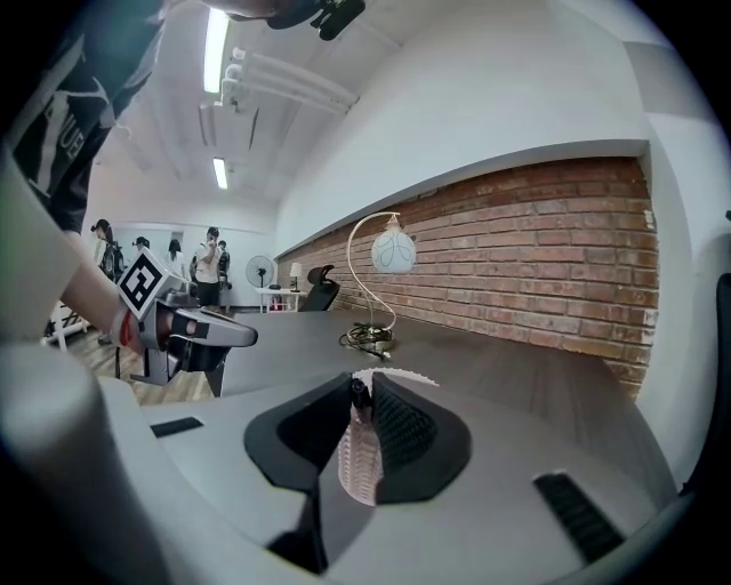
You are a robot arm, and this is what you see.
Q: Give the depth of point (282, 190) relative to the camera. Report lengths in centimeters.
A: 382.4 cm
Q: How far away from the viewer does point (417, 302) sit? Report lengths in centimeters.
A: 89.5 cm
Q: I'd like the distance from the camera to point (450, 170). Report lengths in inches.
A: 23.7 in
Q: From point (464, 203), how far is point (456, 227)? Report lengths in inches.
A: 4.7 in
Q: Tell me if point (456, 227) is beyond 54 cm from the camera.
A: Yep
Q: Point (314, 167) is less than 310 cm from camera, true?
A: Yep
